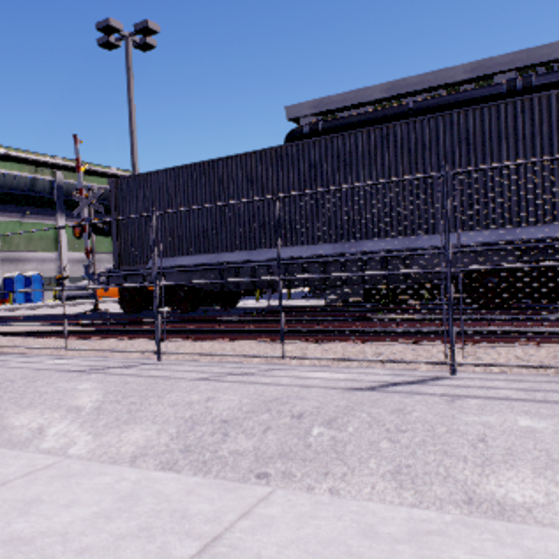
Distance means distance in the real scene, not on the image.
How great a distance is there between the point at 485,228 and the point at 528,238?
2.68 feet

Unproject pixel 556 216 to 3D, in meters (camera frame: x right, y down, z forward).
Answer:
(4.93, -1.12, 10.66)

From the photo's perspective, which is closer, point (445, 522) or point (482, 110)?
point (445, 522)

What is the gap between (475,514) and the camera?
336cm

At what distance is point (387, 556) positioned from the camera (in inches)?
79.2

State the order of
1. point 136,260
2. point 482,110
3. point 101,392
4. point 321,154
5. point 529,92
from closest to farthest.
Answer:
point 101,392
point 482,110
point 321,154
point 136,260
point 529,92

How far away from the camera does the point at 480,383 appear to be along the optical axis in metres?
5.81

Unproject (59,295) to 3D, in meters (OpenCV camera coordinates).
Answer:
(-22.80, 1.69, 56.29)

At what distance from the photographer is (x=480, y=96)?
87.6 feet

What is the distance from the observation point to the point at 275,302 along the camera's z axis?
25.0m

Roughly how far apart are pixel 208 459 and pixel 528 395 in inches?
114

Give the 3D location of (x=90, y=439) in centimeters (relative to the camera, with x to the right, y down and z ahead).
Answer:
(-174, 148, 501)

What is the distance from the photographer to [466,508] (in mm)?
3412

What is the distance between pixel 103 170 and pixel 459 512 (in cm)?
6281

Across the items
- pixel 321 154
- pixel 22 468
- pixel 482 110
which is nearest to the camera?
pixel 22 468

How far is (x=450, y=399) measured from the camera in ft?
16.9

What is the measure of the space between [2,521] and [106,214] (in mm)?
64555

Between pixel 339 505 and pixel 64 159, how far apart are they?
204 feet

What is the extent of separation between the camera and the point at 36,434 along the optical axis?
17.4 feet

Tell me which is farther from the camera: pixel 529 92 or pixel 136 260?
pixel 529 92

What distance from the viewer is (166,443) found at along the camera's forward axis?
4.72 meters

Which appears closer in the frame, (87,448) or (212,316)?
(87,448)

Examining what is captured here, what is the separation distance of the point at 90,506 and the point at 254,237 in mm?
11403
